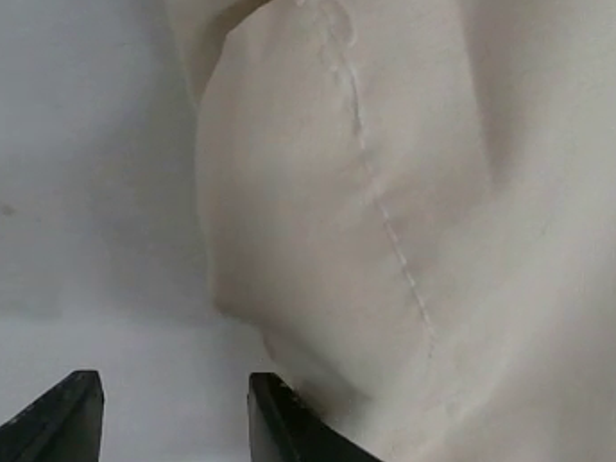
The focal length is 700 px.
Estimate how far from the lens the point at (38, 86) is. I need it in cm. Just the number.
12.6
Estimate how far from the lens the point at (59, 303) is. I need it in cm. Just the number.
15.4
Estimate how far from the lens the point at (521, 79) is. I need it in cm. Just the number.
12.8
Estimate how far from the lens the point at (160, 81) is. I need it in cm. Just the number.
12.7
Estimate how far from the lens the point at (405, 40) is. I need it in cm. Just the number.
12.1
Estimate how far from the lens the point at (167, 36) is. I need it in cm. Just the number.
12.3
